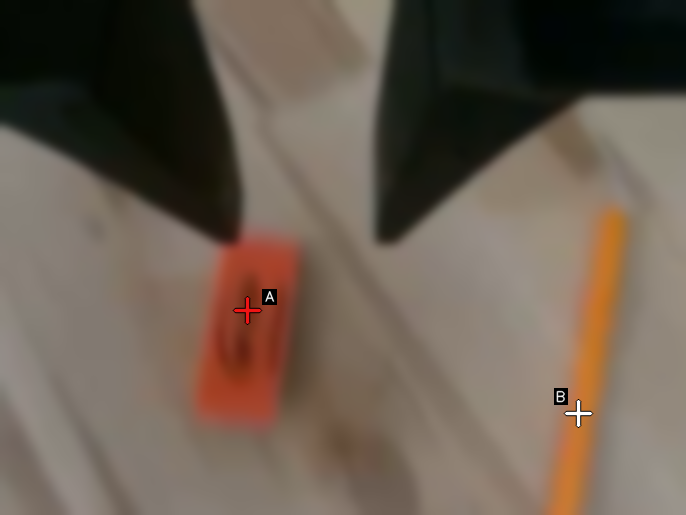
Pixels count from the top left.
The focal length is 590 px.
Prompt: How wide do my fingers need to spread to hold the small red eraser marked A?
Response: roughly 0.019 m

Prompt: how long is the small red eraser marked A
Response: close to 0.047 m

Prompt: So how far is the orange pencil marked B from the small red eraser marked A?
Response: They're about 0.088 m apart.

